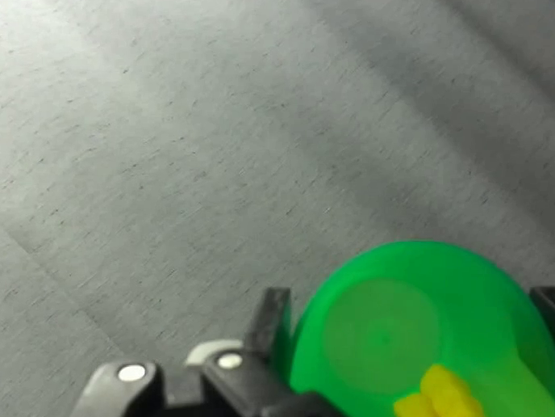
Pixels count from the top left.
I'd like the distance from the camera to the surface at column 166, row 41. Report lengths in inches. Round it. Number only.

49

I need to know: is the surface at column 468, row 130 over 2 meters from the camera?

no

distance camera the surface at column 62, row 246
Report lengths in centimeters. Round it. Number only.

106

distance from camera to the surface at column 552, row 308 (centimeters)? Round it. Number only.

14

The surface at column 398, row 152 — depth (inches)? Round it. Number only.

50

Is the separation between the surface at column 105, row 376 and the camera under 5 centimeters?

no

